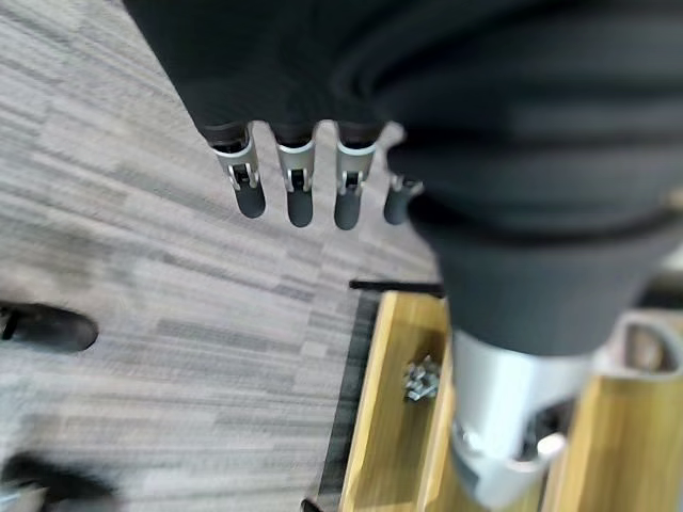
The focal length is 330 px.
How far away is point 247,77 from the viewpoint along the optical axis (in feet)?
0.241

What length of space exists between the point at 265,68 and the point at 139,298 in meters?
0.601

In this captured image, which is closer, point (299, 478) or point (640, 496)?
point (640, 496)

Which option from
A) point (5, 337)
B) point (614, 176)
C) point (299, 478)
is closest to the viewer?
point (614, 176)

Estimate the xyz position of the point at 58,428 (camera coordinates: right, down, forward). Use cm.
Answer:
(-44.6, 23.2, 50.6)

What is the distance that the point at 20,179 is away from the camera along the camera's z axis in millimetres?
468

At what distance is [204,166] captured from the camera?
60.8 centimetres

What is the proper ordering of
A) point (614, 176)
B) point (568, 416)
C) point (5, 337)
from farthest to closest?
1. point (5, 337)
2. point (568, 416)
3. point (614, 176)

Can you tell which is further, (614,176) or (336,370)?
(336,370)

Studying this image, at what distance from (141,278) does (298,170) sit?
523 millimetres

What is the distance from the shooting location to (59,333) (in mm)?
478

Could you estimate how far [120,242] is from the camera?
542 millimetres

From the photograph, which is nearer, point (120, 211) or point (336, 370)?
point (120, 211)

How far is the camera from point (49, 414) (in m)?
0.500

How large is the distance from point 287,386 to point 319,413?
0.116 metres

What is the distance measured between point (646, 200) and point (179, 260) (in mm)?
647

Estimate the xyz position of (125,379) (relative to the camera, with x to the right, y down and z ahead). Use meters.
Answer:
(-0.374, 0.170, 0.556)

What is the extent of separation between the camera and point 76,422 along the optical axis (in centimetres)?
52.0

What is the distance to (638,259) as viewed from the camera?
0.050m

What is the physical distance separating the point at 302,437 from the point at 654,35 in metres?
0.835

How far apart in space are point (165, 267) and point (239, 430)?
35.4cm

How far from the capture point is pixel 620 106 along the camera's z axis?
41 millimetres

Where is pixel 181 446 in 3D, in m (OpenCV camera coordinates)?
(-0.307, 0.311, 0.613)
